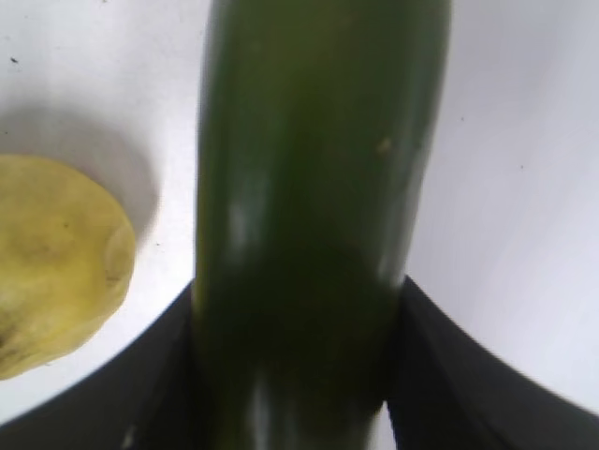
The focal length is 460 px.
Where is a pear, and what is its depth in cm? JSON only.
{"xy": [56, 263], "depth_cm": 13.3}
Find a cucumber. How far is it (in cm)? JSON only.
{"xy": [318, 216], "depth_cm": 7.3}
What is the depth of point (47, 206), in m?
0.135
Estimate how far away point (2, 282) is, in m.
0.126
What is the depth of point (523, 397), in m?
0.068
